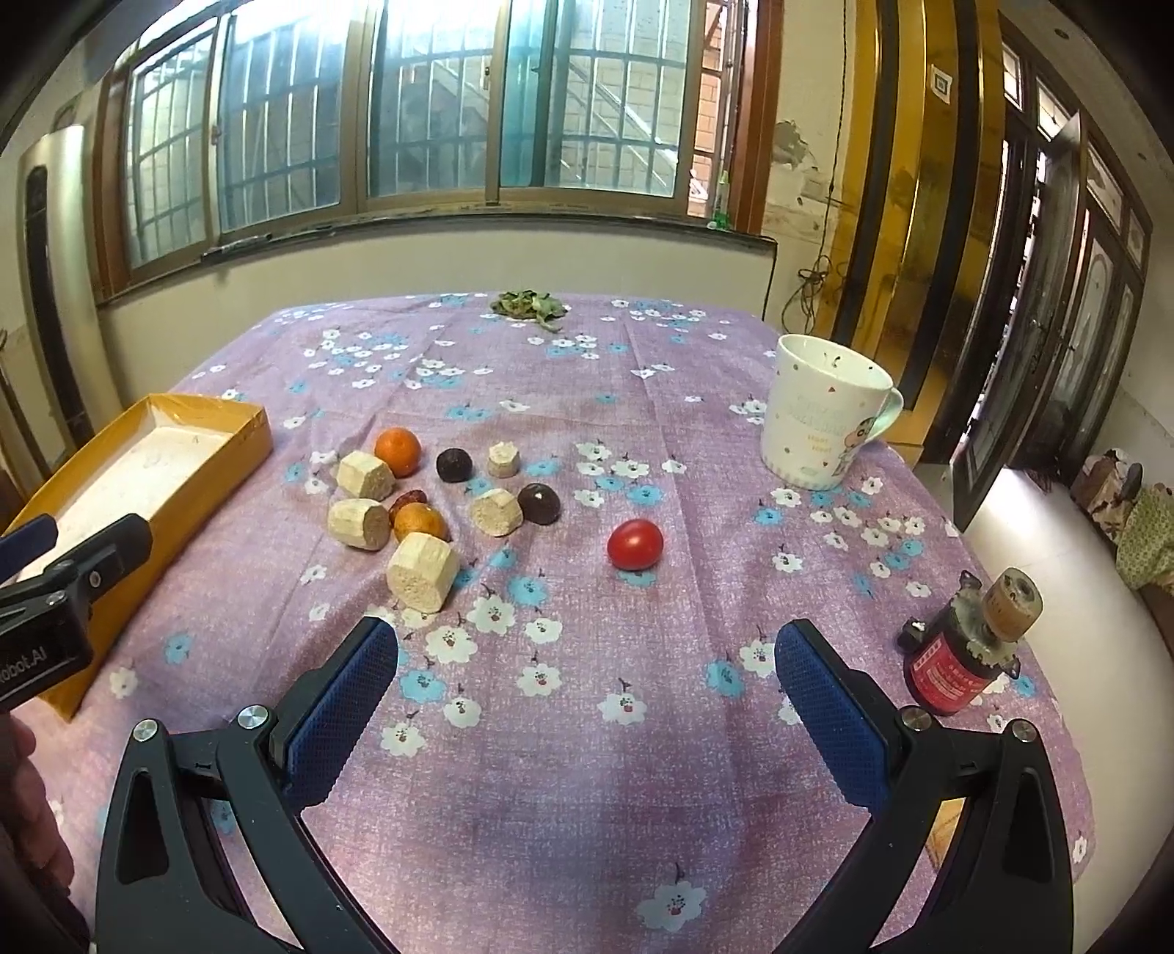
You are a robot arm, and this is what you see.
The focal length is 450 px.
> Splitting the image down the middle and listing items per half, on which half's list, left or right, does the white mug appear?
right
> Which way, right or left, would the red tomato at pixel 633,544 travel in the picture if someone kicked it straight at the white mug?
right
> Which of the red tomato at pixel 633,544 or the white mug would be the wrong answer to 'which is bigger in real life?'
the red tomato
> If a sorter got both items wrong, which would it have put in the 'large' bin: the white mug or the red tomato at pixel 633,544?
the red tomato
